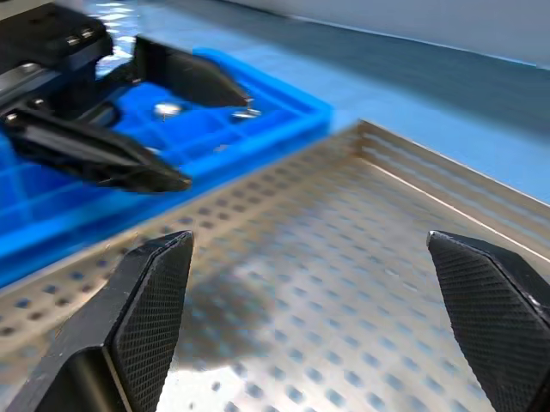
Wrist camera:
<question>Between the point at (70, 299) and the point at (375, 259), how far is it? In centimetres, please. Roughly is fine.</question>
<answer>Approximately 20 cm.</answer>
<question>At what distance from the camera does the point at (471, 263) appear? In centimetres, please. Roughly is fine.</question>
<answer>Approximately 8 cm.</answer>
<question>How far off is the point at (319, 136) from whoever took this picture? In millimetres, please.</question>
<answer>Approximately 283 mm.</answer>
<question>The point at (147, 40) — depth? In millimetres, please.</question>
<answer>Approximately 186 mm.</answer>
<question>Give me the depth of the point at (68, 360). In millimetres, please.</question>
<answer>Approximately 53 mm.</answer>
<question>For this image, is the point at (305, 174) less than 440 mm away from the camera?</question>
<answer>Yes.</answer>
